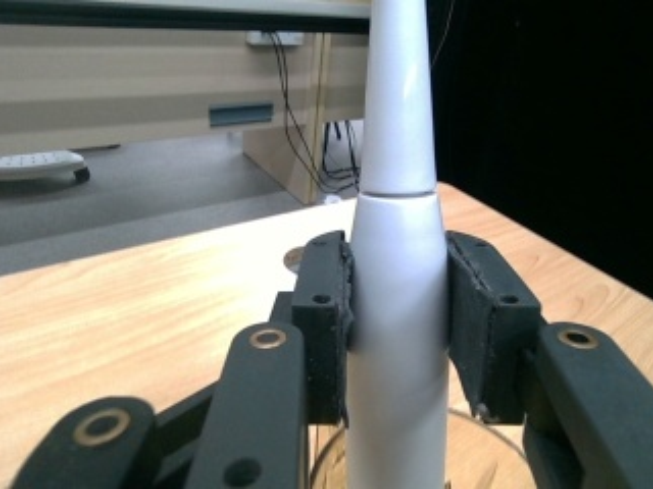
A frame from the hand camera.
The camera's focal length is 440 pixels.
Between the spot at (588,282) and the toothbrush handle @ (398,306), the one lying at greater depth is the spot at (588,282).
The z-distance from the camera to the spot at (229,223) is 150.8 centimeters.
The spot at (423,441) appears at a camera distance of 9.6 centimeters.
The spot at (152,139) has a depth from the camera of 128.7 centimeters.
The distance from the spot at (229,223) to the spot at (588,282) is 124.7 centimeters.
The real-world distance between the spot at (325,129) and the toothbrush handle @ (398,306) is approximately 152.7 centimeters.
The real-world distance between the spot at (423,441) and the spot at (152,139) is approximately 134.3 centimeters.
